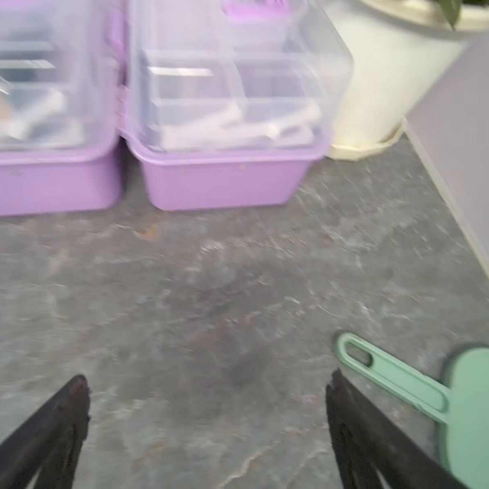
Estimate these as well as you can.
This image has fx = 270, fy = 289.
grip width for the handle at pixel x=389, y=372: 0.02 metres.
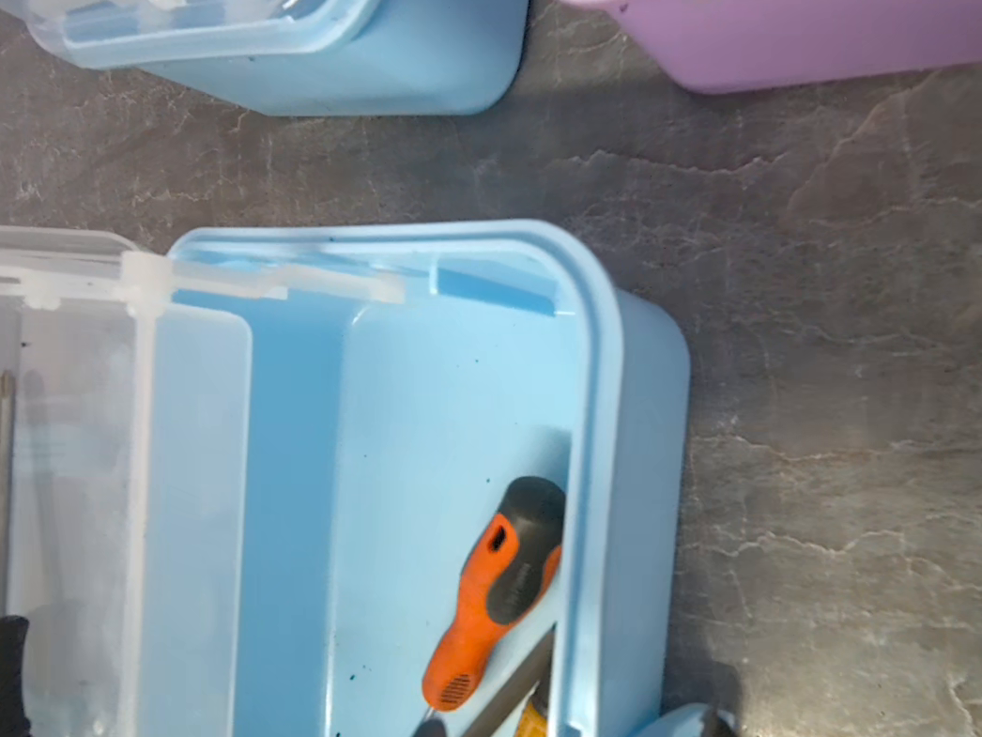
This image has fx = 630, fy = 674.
grip width for the orange-handled screwdriver at pixel x=514, y=560: 0.02 metres.
